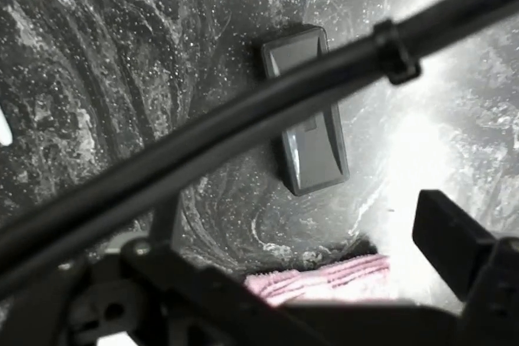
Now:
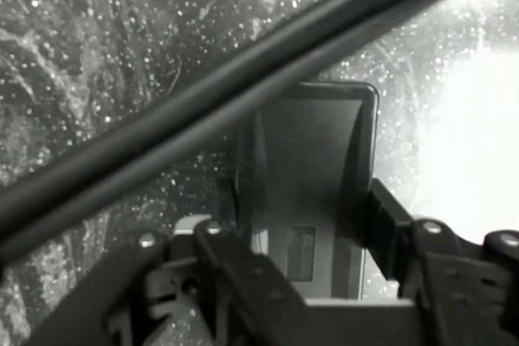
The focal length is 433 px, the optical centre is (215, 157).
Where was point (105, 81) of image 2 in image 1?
[190, 23]
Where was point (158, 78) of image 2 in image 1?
[219, 21]
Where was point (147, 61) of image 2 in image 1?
[213, 11]
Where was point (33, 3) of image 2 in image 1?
out of view
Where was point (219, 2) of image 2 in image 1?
out of view
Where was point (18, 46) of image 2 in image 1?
[145, 3]
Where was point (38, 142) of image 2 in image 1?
[154, 58]
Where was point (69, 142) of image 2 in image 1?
[170, 57]
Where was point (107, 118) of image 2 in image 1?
[191, 44]
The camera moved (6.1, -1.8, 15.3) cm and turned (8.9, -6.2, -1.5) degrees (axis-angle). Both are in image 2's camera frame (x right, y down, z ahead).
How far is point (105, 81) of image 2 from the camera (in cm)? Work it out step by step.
In image 1: (190, 23)
Lens distortion: small
With the camera's turn undone = (190, 23) rotated by (-8.9, 6.2, 1.5) degrees = (240, 94)
Parallax in x = 240 - 105 = 135 px
Pixels from centre = 240 - 215 = 25 px
Depth = (focal length * move right - pixels from centre * move ahead) / parallax = (433 * 6.1 - 25 * 15.3) / 135 = (2641.3 - 382.5) / 135 = 2258.8 / 135 = 16.7 cm
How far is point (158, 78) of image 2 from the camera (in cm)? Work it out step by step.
In image 1: (219, 21)
Lens distortion: small
With the camera's turn undone = (219, 21) rotated by (-8.9, 6.2, 1.5) degrees = (268, 92)
Parallax in x = 268 - 158 = 110 px
Pixels from centre = 268 - 215 = 53 px
Depth = (focal length * move right - pixels from centre * move ahead) / parallax = (433 * 6.1 - 53 * 15.3) / 110 = (2641.3 - 810.9) / 110 = 1830.4 / 110 = 16.6 cm
